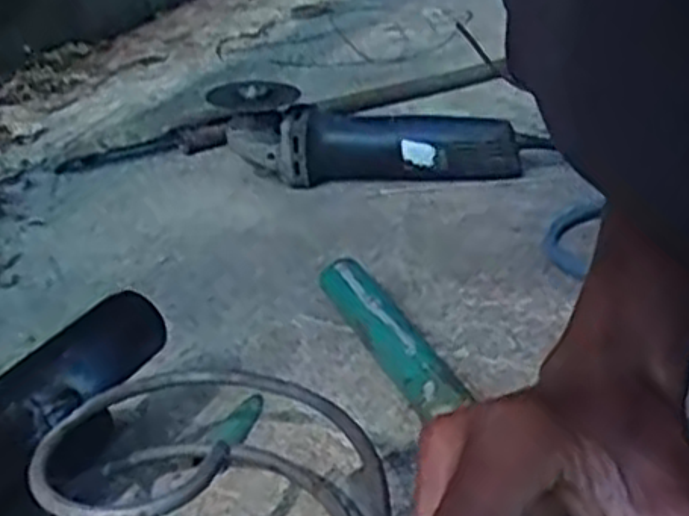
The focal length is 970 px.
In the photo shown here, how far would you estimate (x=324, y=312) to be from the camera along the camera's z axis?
724 mm

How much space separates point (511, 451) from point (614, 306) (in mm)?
110

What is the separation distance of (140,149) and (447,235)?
0.399 meters

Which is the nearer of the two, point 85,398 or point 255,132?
point 85,398

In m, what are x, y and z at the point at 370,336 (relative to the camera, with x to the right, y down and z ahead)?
(0.017, 0.053, 0.650)

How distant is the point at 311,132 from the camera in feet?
3.000

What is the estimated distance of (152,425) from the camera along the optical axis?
0.621m

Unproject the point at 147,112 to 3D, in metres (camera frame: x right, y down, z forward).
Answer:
(-0.241, -0.178, 1.213)

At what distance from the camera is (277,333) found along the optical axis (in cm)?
70.2

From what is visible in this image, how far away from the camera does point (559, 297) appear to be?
0.707m

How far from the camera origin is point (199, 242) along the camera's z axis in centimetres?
85.7

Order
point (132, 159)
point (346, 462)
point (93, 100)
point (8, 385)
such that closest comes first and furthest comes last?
point (8, 385) < point (346, 462) < point (132, 159) < point (93, 100)

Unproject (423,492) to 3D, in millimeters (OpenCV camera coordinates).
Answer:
(22, 66, 273)

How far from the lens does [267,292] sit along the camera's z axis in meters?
0.762

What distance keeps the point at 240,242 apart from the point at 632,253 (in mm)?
533

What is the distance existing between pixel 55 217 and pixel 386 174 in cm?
31.3

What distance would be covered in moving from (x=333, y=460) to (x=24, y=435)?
0.174 meters

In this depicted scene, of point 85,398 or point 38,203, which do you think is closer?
point 85,398

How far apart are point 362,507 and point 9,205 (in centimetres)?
58.6

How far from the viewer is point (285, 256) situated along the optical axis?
32.12 inches

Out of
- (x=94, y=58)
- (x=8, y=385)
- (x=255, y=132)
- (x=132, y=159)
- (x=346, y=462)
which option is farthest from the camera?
(x=94, y=58)

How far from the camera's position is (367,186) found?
937mm

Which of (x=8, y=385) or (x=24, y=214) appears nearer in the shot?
(x=8, y=385)
